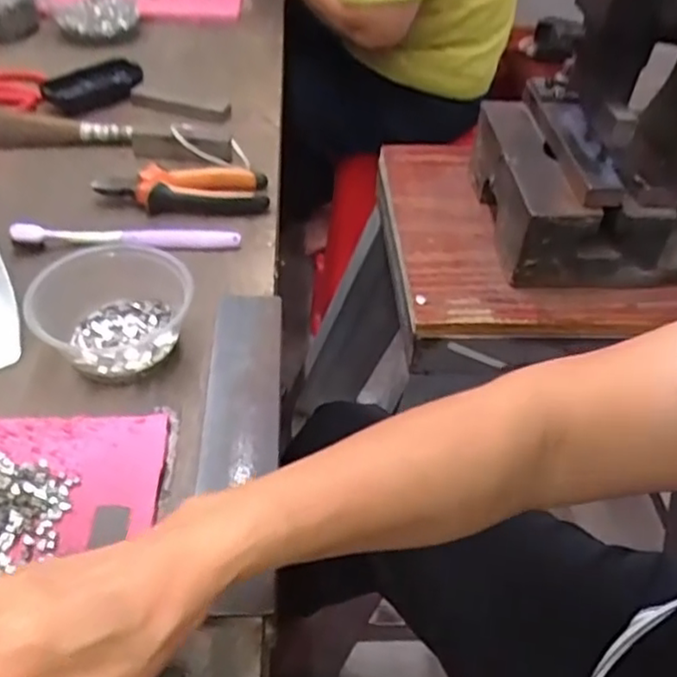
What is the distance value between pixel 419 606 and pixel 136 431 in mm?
285

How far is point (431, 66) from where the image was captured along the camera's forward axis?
3.564 feet

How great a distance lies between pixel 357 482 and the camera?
0.33m

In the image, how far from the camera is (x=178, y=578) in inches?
11.15

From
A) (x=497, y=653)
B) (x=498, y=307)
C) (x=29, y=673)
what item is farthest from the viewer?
(x=498, y=307)

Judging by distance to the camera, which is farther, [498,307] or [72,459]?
[498,307]

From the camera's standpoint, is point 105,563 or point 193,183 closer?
point 105,563

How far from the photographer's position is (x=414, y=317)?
58.1 centimetres

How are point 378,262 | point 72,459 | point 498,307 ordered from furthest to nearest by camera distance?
point 378,262
point 498,307
point 72,459

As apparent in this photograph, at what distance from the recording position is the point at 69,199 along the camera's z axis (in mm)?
618

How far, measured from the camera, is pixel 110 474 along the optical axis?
0.40 meters

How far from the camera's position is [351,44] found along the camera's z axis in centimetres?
108.5

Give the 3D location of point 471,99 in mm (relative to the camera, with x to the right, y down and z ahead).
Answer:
(240, -432, 1214)

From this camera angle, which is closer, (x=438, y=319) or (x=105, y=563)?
(x=105, y=563)

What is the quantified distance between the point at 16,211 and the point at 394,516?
0.46 meters

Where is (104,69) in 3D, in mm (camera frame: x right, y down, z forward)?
(-268, -308, 768)

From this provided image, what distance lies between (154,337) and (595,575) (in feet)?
1.23

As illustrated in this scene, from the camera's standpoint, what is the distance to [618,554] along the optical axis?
53.7cm

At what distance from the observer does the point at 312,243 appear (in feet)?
4.89

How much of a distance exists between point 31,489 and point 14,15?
0.69m

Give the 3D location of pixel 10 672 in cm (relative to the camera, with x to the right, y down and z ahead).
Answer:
(-12.0, 12.2, 24.6)

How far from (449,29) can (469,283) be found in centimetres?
62.4

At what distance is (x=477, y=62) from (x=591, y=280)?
66.5cm
